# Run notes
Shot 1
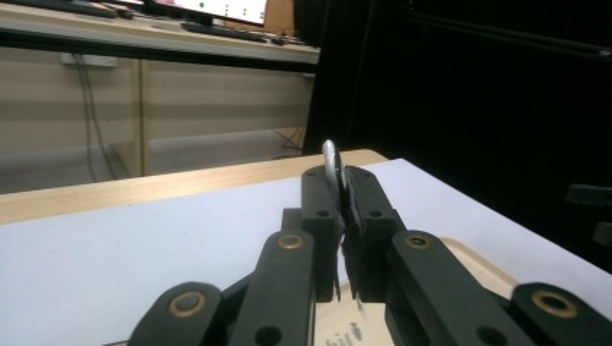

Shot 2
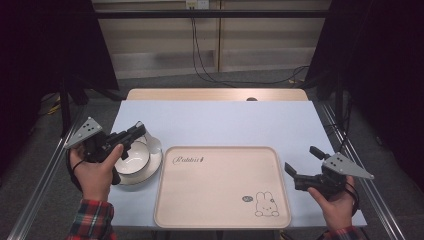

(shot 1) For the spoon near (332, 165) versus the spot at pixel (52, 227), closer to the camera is the spoon near (332, 165).
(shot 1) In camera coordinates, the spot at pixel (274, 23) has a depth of 2022 mm.
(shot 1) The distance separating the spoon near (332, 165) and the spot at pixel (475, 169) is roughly 1188 mm.
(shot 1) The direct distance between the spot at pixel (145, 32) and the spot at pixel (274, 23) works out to 1046 mm.
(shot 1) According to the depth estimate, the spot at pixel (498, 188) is 1069 mm from the camera.
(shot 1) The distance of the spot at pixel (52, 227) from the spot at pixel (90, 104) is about 1073 mm.
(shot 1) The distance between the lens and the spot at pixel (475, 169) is 1134 mm.
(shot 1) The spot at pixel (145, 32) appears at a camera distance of 1162 mm.
